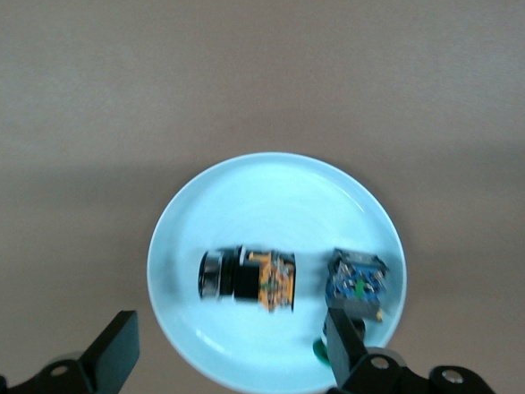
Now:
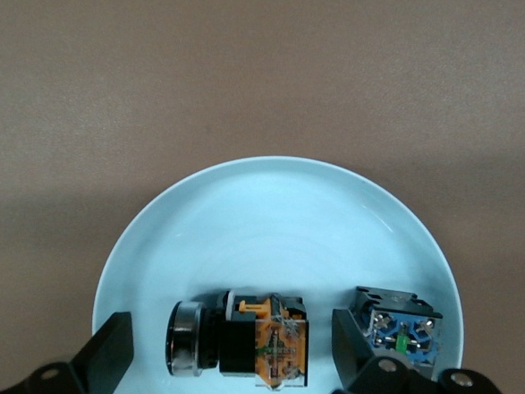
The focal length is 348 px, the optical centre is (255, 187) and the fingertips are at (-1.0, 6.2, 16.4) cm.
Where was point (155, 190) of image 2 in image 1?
[191, 173]
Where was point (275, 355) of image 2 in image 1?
[272, 289]
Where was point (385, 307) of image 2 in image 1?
[351, 261]
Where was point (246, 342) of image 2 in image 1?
[252, 280]
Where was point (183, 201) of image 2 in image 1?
[211, 182]
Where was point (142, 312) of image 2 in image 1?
[181, 259]
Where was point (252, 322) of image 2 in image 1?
[257, 267]
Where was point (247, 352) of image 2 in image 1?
[253, 286]
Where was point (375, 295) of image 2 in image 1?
[346, 253]
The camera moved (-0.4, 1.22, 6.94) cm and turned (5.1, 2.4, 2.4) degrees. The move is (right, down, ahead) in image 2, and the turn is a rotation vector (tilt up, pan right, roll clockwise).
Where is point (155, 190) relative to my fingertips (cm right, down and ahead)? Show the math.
Same point in image 1: (191, 173)
Lens distortion: small
With the camera's turn undone = (191, 173) rotated by (-5.1, -2.4, -2.4) degrees = (176, 207)
Disparity in x = 176 - 155 = 21 px
Pixels from centre = 176 - 255 = -79 px
Depth = (focal length × move right - pixels from centre × move ahead) / disparity = (348 × (-0.4) - (-79) × 6.94) / 21 = (-139.2 - (-548.26)) / 21 = 409.06 / 21 = 19.5 cm
Right of the camera = (x - centre x) × depth / focal length = (155 - 255) × 19.5 / 348 = -5.6 cm
Down from the camera = (y - centre y) × depth / focal length = (190 - 187) × 19.5 / 348 = 0.2 cm
From the fingertips = (right, down, depth) - fingertips = (-5.6, 0.2, 19.5) - (-1.0, 6.2, 16.4) = (-4.6, -6.0, 3.1) cm
If I closed now, would that point be between the fingertips? no
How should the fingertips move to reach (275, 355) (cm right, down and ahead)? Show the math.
Same point in image 1: (272, 289)
Lens distortion: small
With the camera's turn undone = (272, 289) rotated by (-5.1, -2.4, -2.4) degrees = (263, 323)
Disparity in y = 323 - 355 = -32 px
Pixels from centre = 323 - 187 = 136 px
Depth = (focal length × move down - pixels from centre × move ahead) / disparity = (348 × 1.22 - 136 × 6.94) / (-32) = (424.56 - 943.84) / (-32) = -519.28 / (-32) = 16.2 cm
Right of the camera = (x - centre x) × depth / focal length = (275 - 255) × 16.2 / 348 = 0.9 cm
Down from the camera = (y - centre y) × depth / focal length = (355 - 187) × 16.2 / 348 = 7.8 cm
From the fingertips = (right, down, depth) - fingertips = (0.9, 7.8, 16.2) - (-1.0, 6.2, 16.4) = (1.9, 1.6, -0.2) cm
If I closed now, would that point be between the fingertips? maybe
